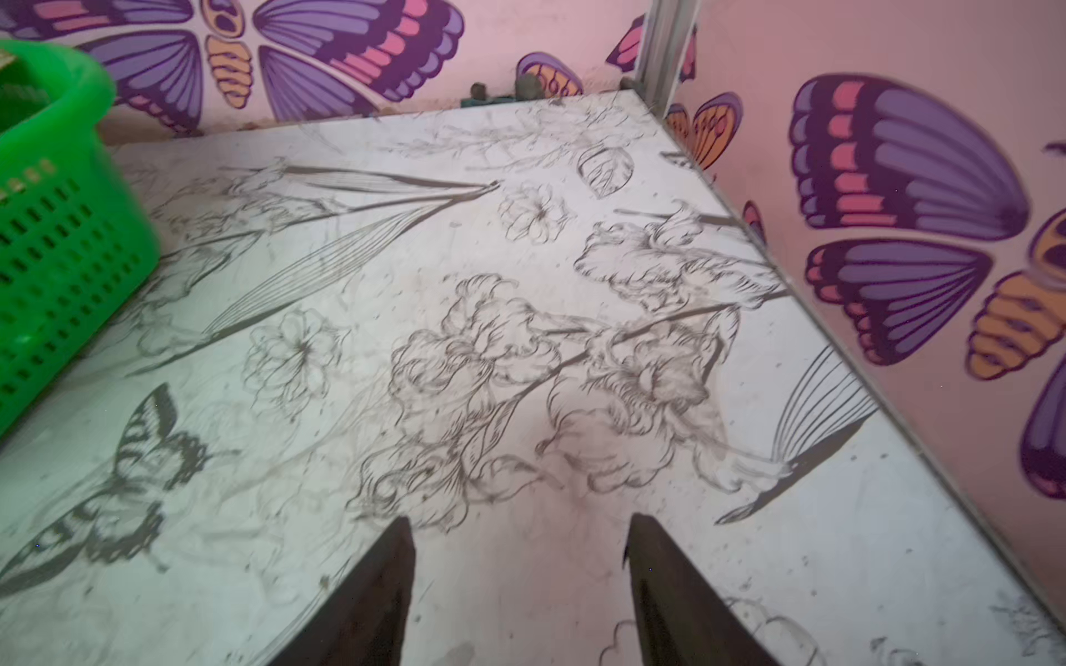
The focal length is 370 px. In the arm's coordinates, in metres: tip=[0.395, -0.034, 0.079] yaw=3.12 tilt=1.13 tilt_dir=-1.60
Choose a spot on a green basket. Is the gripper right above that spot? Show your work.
Green basket: pixel (79, 251)
Where the gripper would land: (522, 576)
Error right in the image ≈ -0.229 m
Error up in the image ≈ 0.123 m
Image right, in the arm's axes = (cos(yaw), sin(yaw)) = (cos(3.12), sin(3.12)) = (-1.000, 0.022)
Image up, in the arm's axes = (-sin(yaw), cos(yaw)) = (-0.022, -1.000)
Move = error right * image right + error up * image up = -0.229 * (-1.000, 0.022) + 0.123 * (-0.022, -1.000) = (0.226, -0.128) m
New position = tip + move = (0.395, -0.034) + (0.226, -0.128) = (0.621, -0.162) m
Distance to move = sqrt(0.226^2 + (-0.128)^2) = 0.260 m
Lined up (within 0.02 m)? 0.260 >= 0.02, so no
